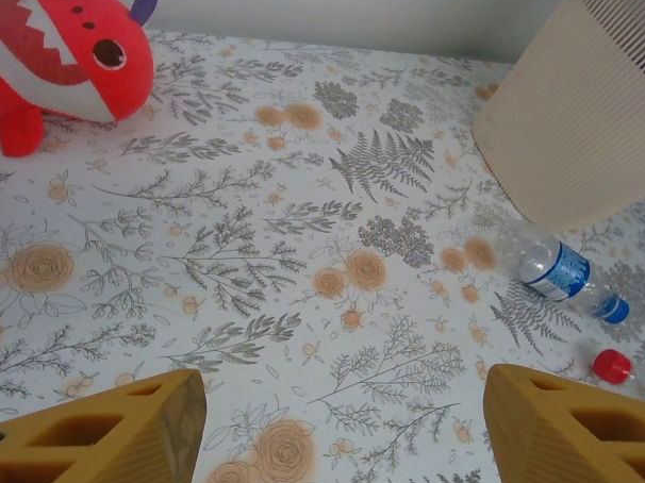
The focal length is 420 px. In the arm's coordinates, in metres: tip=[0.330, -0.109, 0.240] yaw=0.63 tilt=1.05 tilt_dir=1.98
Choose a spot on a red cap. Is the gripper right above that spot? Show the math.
Red cap: at (612, 367)
Going straight down, the gripper lands at: (223, 461)
Error right in the image ≈ 0.360 m
Error up in the image ≈ 0.085 m
Image right, in the arm's axes = (cos(yaw), sin(yaw)) = (cos(0.63), sin(0.63)) = (0.808, 0.589)
Image up, in the arm's axes = (-sin(yaw), cos(yaw)) = (-0.589, 0.808)
Move = error right · image right + error up · image up = 0.360 · (0.808, 0.589) + 0.085 · (-0.589, 0.808) = (0.241, 0.281) m
Goal = tip + move = (0.330, -0.109) + (0.241, 0.281) = (0.571, 0.172) m
Length of the move = √(0.241² + 0.281²) = 0.370 m
Lined up (within 0.02 m)? 0.370 ≥ 0.02, so no
